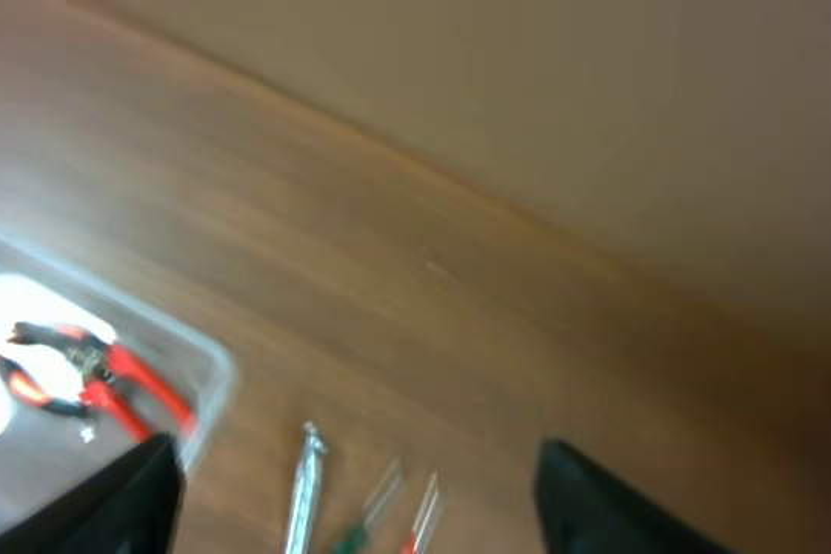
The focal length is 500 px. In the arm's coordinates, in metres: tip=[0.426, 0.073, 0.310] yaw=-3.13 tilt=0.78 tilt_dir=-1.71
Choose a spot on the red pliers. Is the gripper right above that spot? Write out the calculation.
Red pliers: at (106, 362)
Where the gripper would land: (298, 455)
Error right in the picture ≈ -0.158 m
Error up in the picture ≈ 0.070 m
Picture right, in the arm's axes = (cos(yaw), sin(yaw)) = (cos(-3.13), sin(-3.13)) = (-1.000, -0.012)
Picture up, in the arm's axes = (-sin(yaw), cos(yaw)) = (0.012, -1.000)
Move = error right × picture right + error up × picture up = -0.158 × (-1.000, -0.012) + 0.070 × (0.012, -1.000) = (0.159, -0.068) m
New position = tip + move = (0.426, 0.073) + (0.159, -0.068) = (0.585, 0.005) m
Length of the move = √(0.159² + (-0.068)²) = 0.173 m
Lined up (within 0.02 m)? 0.173 ≥ 0.02, so no
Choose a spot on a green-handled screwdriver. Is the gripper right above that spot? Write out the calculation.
Green-handled screwdriver: at (383, 497)
Where the gripper would land: (298, 455)
Error right in the picture ≈ 0.070 m
Error up in the picture ≈ -0.032 m
Picture right, in the arm's axes = (cos(yaw), sin(yaw)) = (cos(-3.13), sin(-3.13)) = (-1.000, -0.012)
Picture up, in the arm's axes = (-sin(yaw), cos(yaw)) = (0.012, -1.000)
Move = error right × picture right + error up × picture up = 0.070 × (-1.000, -0.012) + (-0.032) × (0.012, -1.000) = (-0.070, 0.031) m
New position = tip + move = (0.426, 0.073) + (-0.070, 0.031) = (0.356, 0.104) m
Length of the move = √((-0.070)² + 0.031²) = 0.077 m
Lined up (within 0.02 m)? 0.077 ≥ 0.02, so no
